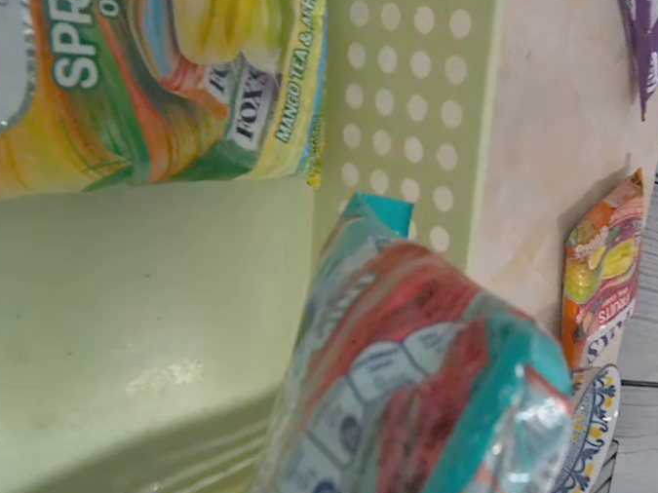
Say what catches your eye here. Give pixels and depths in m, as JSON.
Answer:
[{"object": "teal packet", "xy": [393, 460], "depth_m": 0.089}]

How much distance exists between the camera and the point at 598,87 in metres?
0.469

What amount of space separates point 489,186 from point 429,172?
18.9 centimetres

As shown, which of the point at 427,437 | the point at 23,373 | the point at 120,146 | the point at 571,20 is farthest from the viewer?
the point at 571,20

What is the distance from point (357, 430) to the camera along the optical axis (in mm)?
95

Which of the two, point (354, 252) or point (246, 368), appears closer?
point (354, 252)

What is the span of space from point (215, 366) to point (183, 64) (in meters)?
0.121

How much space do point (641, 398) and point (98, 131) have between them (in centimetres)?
67.9

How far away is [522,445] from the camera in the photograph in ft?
0.281

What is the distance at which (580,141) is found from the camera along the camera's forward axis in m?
0.475

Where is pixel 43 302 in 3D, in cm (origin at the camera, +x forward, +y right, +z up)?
(22.7, -8.6, -1.7)

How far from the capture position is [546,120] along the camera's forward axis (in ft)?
1.419

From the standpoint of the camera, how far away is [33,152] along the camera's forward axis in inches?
7.43

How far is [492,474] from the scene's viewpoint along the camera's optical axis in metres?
0.084

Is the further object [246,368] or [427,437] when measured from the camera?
[246,368]

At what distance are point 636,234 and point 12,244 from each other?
0.485m

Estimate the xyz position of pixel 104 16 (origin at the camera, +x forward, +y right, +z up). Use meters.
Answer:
(0.190, -0.057, 0.058)

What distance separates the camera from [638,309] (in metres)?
0.678
